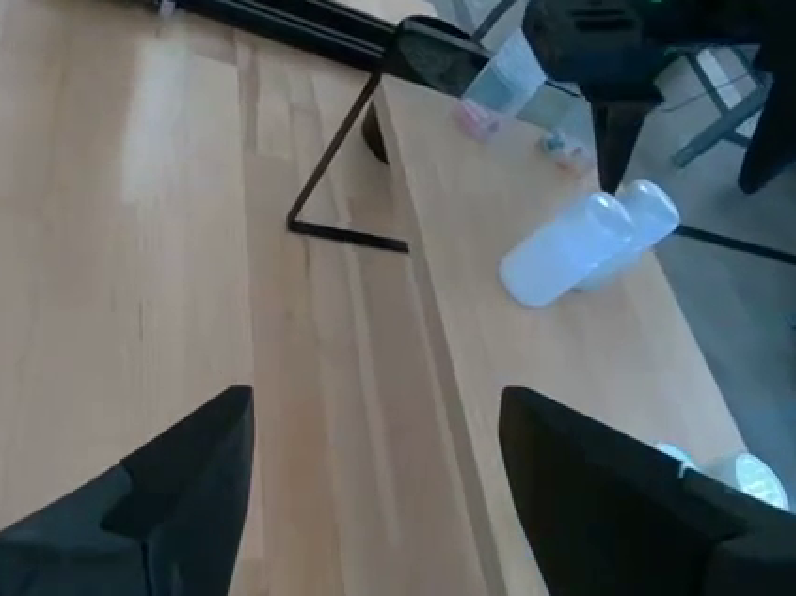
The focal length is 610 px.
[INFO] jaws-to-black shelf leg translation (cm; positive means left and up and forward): [+0.3, +0.6, +34.7]
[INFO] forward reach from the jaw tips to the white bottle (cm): 18.4
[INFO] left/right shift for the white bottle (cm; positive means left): -11.8
